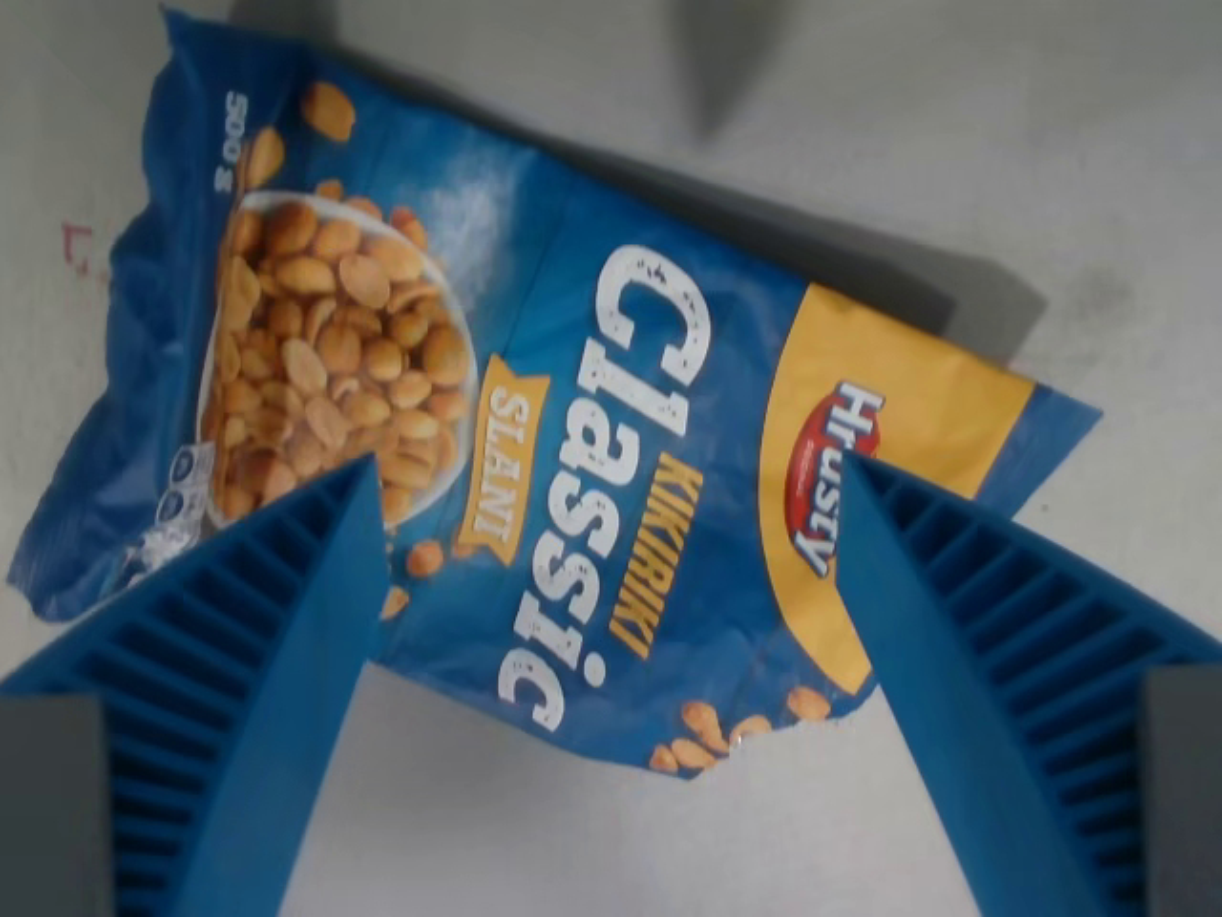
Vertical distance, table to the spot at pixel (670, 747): 0.028 m
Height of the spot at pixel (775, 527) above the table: 0.026 m
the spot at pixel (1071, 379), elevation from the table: 0.000 m
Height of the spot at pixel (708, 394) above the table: 0.020 m
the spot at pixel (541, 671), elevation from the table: 0.020 m
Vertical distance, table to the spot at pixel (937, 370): 0.030 m
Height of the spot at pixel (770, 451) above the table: 0.023 m
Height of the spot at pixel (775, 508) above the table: 0.025 m
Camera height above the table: 0.277 m
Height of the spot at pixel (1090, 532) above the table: 0.000 m
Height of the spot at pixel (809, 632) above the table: 0.033 m
